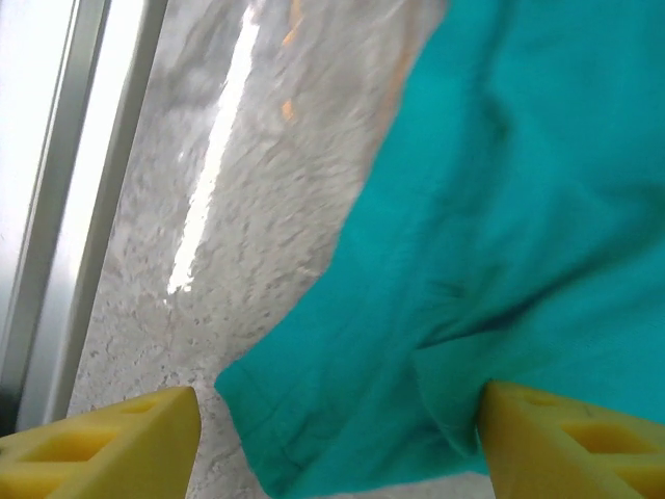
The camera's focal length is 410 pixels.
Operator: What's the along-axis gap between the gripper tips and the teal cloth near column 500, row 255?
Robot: 2.0 centimeters.
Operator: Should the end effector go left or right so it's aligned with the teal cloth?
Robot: Right.
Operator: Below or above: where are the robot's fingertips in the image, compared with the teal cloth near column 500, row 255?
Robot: Below.
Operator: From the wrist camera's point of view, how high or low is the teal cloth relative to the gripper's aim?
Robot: 2.8 centimeters up.
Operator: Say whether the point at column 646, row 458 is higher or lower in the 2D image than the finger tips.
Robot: Lower.
